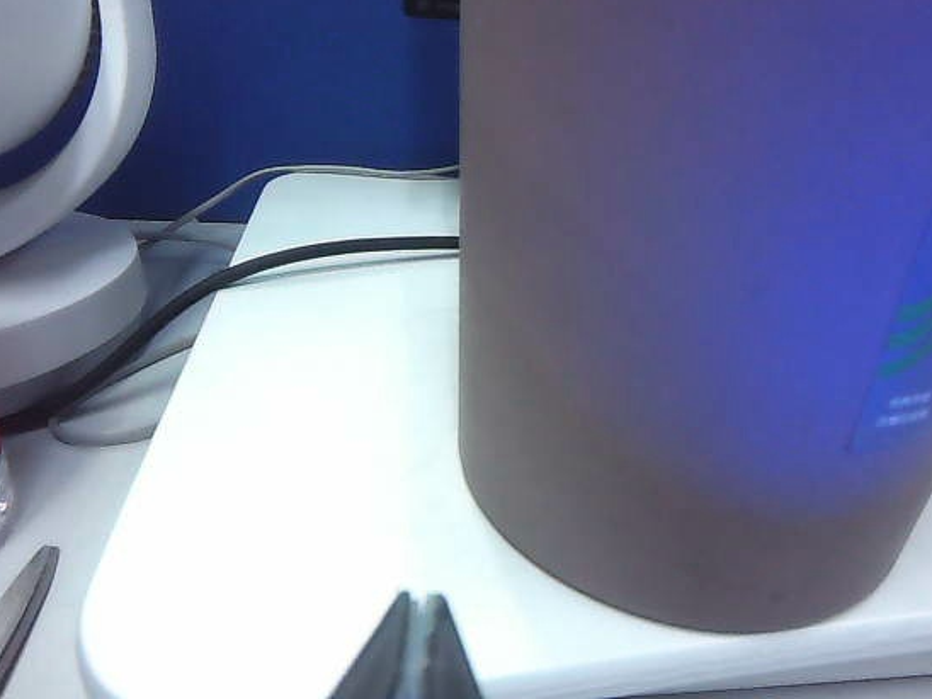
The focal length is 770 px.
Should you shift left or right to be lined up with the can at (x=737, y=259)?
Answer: Right.
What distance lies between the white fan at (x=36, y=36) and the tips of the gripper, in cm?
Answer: My estimate: 33.6 cm.
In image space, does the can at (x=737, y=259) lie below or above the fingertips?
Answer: The can at (x=737, y=259) appears above the fingertips in the image.
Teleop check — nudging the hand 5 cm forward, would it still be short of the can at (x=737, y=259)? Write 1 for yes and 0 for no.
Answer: 1
